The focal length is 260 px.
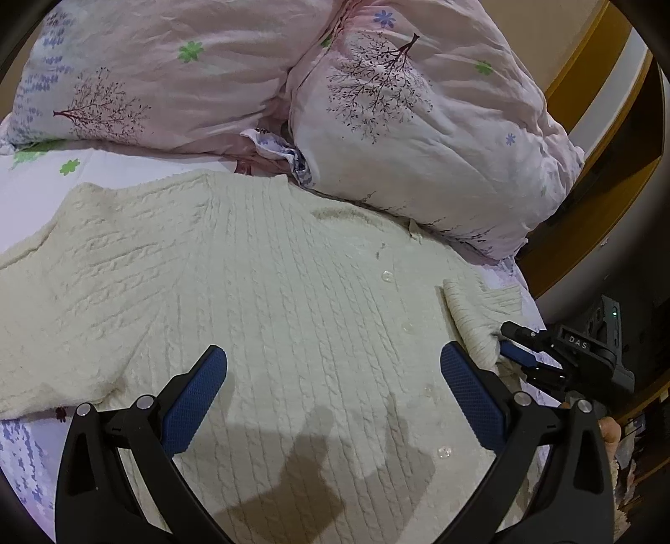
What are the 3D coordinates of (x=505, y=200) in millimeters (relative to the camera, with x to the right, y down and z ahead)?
(261, -107, 315)

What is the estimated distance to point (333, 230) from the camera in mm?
264

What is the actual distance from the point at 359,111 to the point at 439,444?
320 mm

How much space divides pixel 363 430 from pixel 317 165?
0.259 m

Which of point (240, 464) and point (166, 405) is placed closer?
point (166, 405)

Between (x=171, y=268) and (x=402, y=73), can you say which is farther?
(x=402, y=73)

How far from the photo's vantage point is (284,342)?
16.0cm

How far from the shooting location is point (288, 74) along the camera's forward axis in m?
0.234

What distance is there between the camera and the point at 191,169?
8.71 inches

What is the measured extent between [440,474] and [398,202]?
0.304 metres

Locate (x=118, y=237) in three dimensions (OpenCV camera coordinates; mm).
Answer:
(-146, -23, 129)

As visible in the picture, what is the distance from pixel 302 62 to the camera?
0.720 feet

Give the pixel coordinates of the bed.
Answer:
[29, 192]

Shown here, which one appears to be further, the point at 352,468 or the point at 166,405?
the point at 352,468

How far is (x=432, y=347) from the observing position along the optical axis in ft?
0.741

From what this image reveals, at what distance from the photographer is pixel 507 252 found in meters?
0.476

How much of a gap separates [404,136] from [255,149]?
0.562 feet

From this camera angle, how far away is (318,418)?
0.449ft
